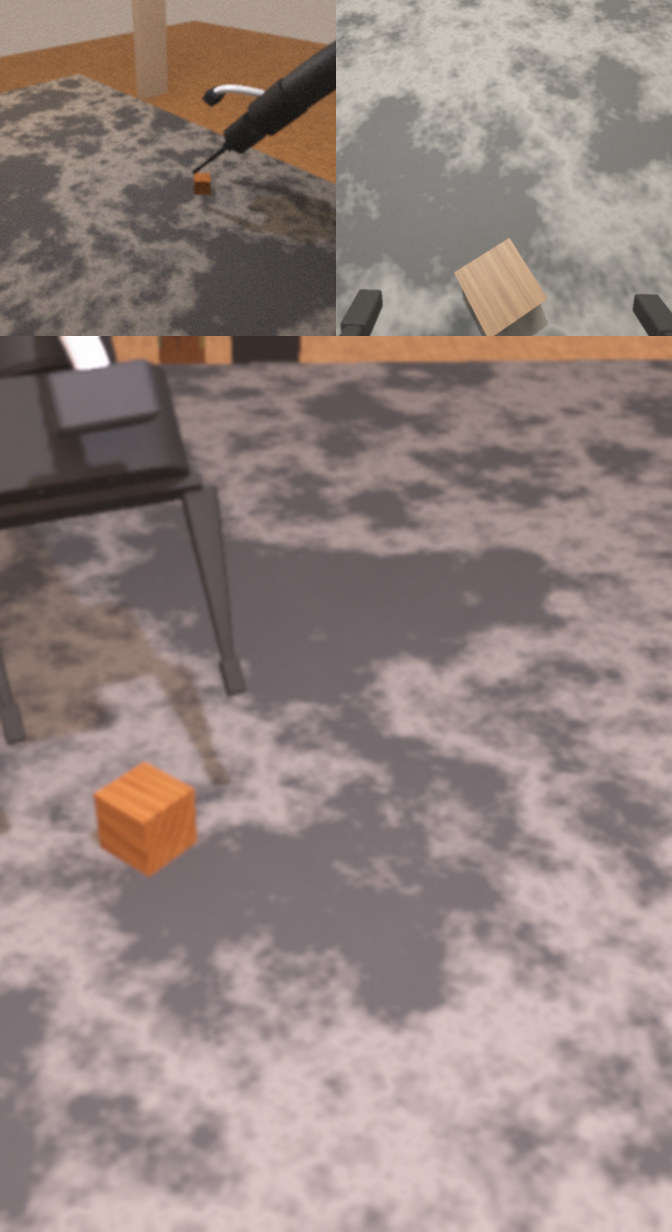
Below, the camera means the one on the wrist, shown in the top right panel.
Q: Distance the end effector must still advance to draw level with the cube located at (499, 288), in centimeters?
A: 3.6 centimeters.
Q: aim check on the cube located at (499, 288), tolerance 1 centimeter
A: No.
